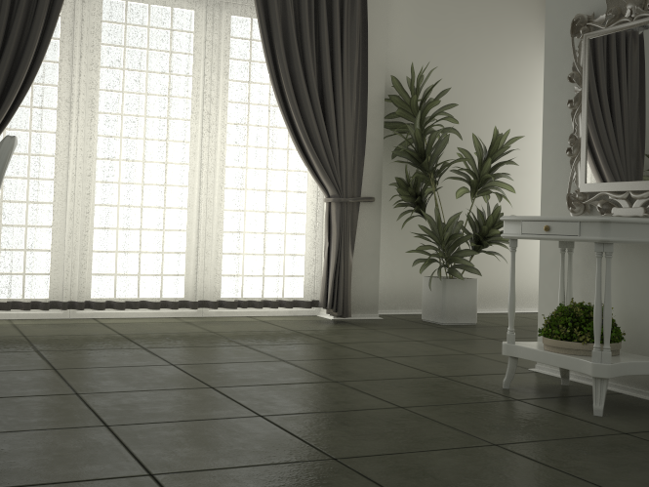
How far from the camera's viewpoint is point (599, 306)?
357 centimetres

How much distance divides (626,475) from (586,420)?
78 cm

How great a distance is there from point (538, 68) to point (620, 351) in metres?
4.64

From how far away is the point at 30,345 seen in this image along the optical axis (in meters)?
4.81

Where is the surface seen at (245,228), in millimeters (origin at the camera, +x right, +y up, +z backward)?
(-594, 111, -6445)

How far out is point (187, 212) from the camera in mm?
6257

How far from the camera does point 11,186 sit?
5.69 metres

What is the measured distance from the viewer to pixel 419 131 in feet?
21.3

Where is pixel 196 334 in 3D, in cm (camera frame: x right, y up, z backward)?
(-83, -59, -560)

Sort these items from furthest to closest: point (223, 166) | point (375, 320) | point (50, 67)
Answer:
point (375, 320) > point (223, 166) > point (50, 67)

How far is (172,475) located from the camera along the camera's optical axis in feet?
8.15

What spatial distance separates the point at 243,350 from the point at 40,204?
191 cm

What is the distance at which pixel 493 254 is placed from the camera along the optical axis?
6.71 metres

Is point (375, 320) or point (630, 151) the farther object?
point (375, 320)

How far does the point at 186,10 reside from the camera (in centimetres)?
612

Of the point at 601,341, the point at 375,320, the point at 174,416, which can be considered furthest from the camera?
the point at 375,320

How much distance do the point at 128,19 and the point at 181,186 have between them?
1248 mm

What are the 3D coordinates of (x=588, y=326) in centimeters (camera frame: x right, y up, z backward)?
(113, -35, -377)

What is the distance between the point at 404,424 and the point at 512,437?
0.40 metres

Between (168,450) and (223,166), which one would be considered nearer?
(168,450)

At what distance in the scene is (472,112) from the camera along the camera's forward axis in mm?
7706

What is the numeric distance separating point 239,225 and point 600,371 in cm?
335

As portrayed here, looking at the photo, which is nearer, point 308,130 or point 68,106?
point 68,106
